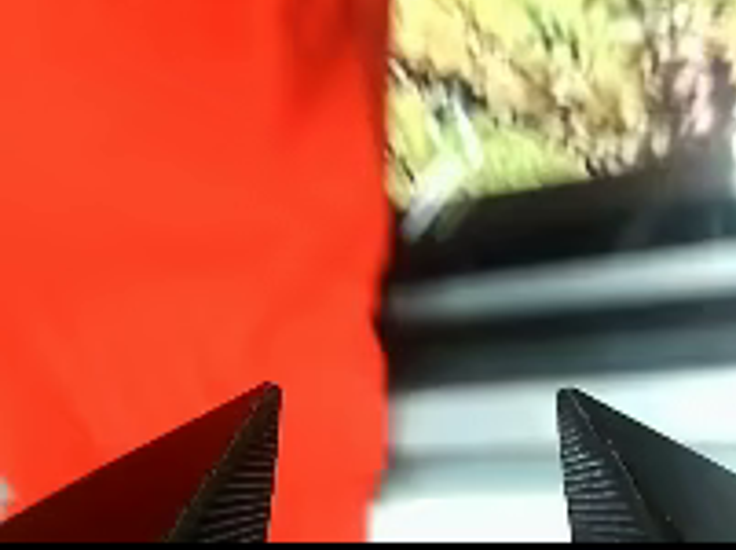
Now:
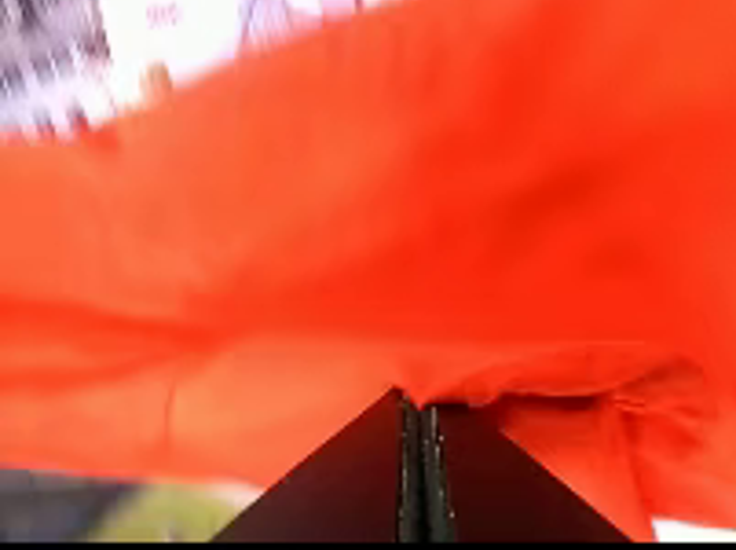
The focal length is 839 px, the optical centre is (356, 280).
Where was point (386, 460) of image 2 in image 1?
on the gripper
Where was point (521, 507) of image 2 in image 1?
on the gripper
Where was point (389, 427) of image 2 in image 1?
on the gripper
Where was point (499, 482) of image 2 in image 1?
on the gripper
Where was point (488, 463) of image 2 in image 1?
on the gripper
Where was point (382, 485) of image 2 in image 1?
on the gripper
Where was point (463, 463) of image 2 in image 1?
on the gripper
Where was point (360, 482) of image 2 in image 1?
on the gripper
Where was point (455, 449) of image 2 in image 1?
on the gripper
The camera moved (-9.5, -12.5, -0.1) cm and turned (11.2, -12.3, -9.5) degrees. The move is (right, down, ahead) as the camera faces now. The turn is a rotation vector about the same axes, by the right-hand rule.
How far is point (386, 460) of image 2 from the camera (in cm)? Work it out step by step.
In image 1: it moves with the camera, so can't triangulate
Depth ≈ 12.7 cm
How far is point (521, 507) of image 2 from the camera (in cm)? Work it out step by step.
In image 1: it moves with the camera, so can't triangulate
Depth ≈ 11.0 cm
